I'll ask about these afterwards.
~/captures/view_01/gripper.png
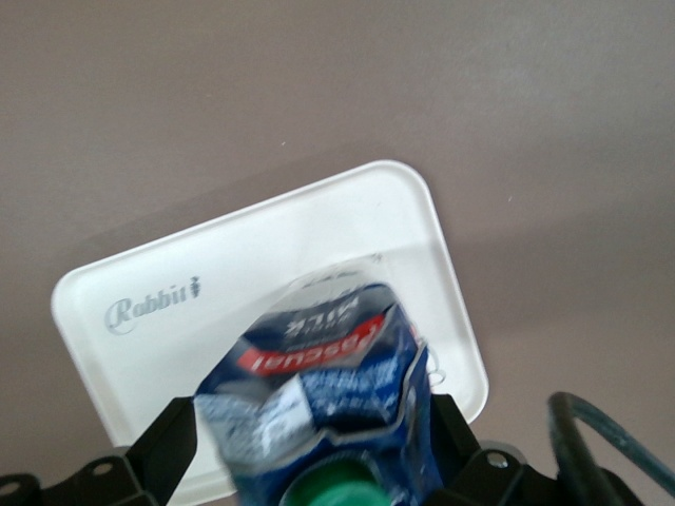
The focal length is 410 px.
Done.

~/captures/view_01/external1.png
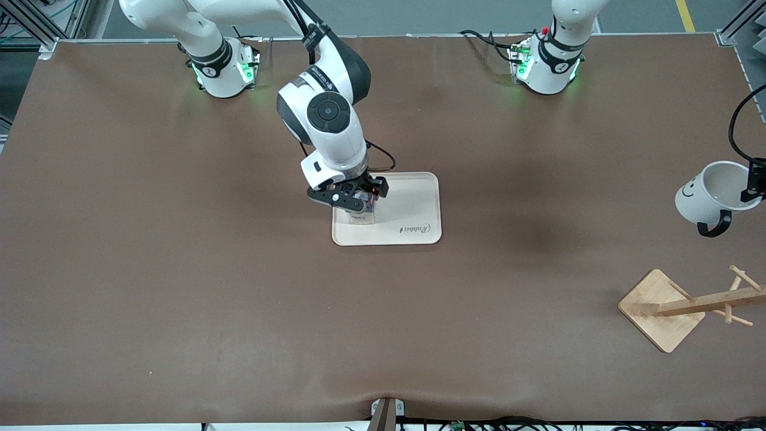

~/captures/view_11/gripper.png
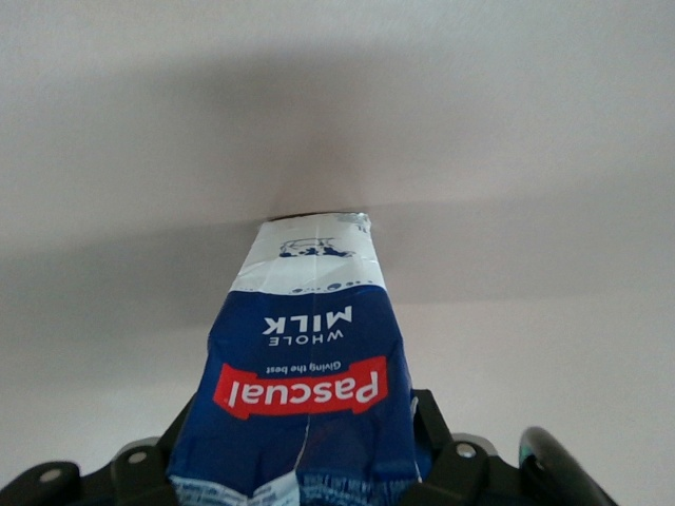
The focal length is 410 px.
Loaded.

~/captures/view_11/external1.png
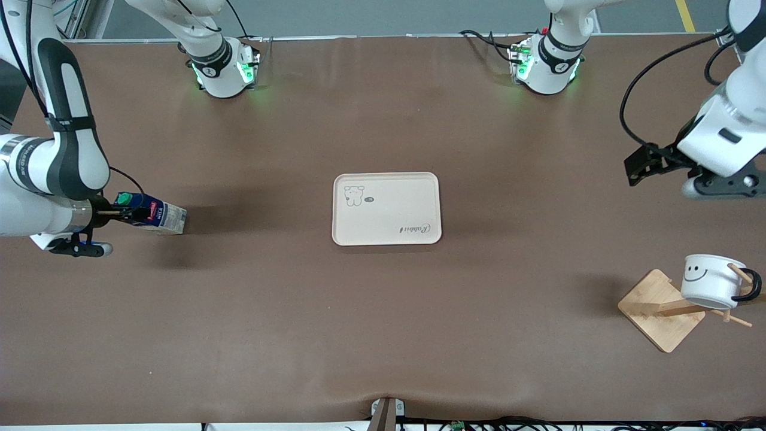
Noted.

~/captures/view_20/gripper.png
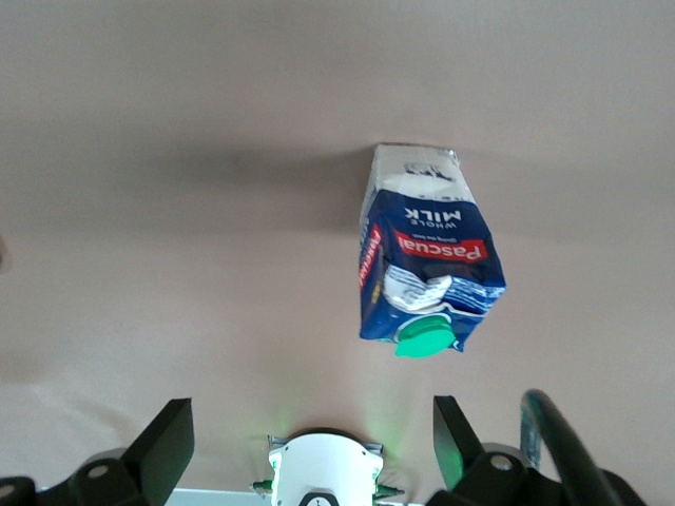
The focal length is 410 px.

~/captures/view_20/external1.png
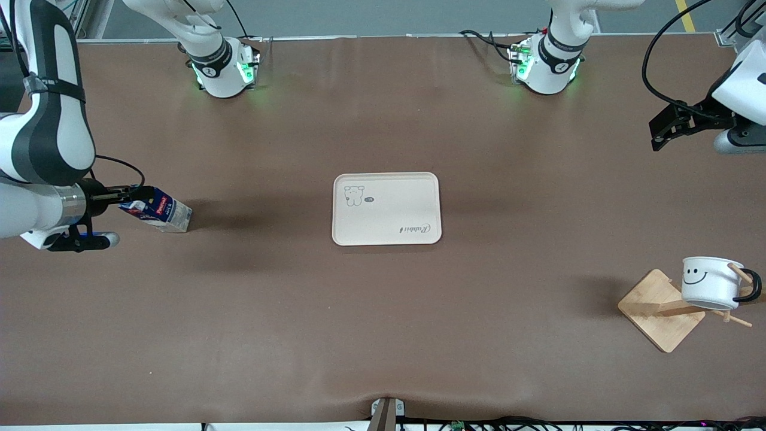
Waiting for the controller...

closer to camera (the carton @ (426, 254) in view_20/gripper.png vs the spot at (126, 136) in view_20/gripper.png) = carton @ (426, 254) in view_20/gripper.png
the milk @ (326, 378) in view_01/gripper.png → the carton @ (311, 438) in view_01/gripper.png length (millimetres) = 17
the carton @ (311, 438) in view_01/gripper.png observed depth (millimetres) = 117
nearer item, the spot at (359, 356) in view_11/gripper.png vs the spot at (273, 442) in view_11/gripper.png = spot at (273, 442) in view_11/gripper.png
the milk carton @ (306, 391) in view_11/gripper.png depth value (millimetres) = 120
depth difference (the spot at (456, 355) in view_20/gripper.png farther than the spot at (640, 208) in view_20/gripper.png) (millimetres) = 132
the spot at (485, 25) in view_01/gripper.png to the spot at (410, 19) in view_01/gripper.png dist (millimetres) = 53
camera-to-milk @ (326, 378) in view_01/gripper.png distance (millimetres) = 117
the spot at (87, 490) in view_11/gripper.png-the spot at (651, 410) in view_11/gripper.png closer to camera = spot at (87, 490) in view_11/gripper.png
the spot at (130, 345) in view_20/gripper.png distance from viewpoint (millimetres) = 548
